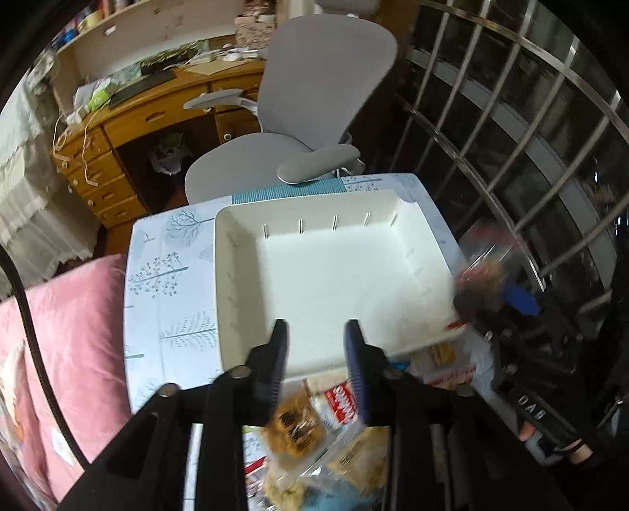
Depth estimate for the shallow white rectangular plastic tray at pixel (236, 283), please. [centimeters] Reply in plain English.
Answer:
The camera is separated from the shallow white rectangular plastic tray at pixel (236, 283) by 36.1 centimetres.
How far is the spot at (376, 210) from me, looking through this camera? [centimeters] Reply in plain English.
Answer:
From the lens, the spot at (376, 210) is about 40.4 centimetres away.
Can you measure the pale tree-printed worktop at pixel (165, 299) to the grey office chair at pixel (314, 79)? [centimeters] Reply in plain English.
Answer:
In the real scene, the pale tree-printed worktop at pixel (165, 299) and the grey office chair at pixel (314, 79) are separated by 68.3 centimetres, point to point.
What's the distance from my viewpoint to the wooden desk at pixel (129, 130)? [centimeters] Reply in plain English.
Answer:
Relative to the camera, the wooden desk at pixel (129, 130) sits at a depth of 66.1 centimetres.
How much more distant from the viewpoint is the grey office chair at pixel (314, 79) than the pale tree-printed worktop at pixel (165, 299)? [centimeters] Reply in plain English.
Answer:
Taking the pale tree-printed worktop at pixel (165, 299) as the reference, the grey office chair at pixel (314, 79) is farther away by 20.4 centimetres.
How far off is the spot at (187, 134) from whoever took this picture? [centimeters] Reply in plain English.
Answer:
From where the picture was taken, the spot at (187, 134) is about 117.3 centimetres away.
